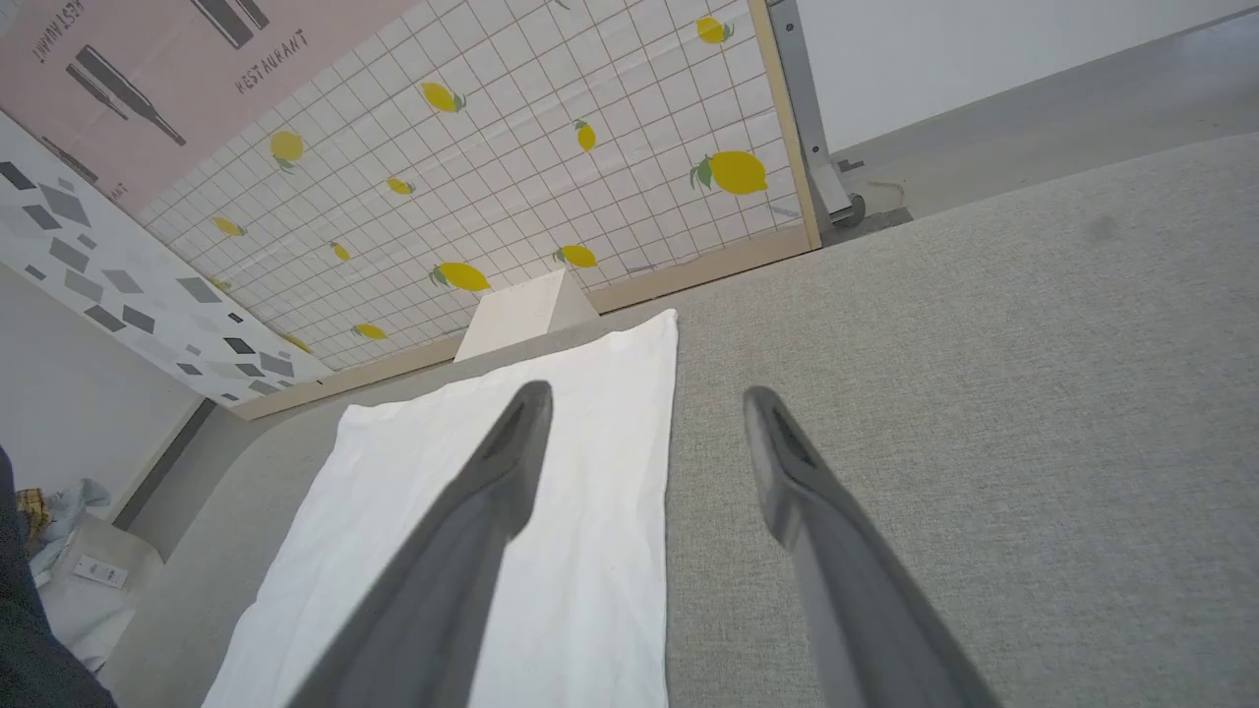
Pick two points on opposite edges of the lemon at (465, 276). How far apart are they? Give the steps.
True size ≈ 11.7 cm
Edge pixels: (433, 270), (487, 281)
Size in pixels = √((487 - 433)² + (281 - 270)²) = 55 px
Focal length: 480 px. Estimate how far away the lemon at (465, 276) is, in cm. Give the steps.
Depth = focal length × true size / size in pixels = 480 × 11.7 / 55 = 102.1 cm
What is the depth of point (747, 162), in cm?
78.3
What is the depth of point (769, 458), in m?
0.086
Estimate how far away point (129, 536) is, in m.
1.203
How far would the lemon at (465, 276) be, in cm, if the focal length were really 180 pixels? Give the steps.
Depth = focal length × true size / size in pixels = 180 × 11.7 / 55 = 38.3 cm
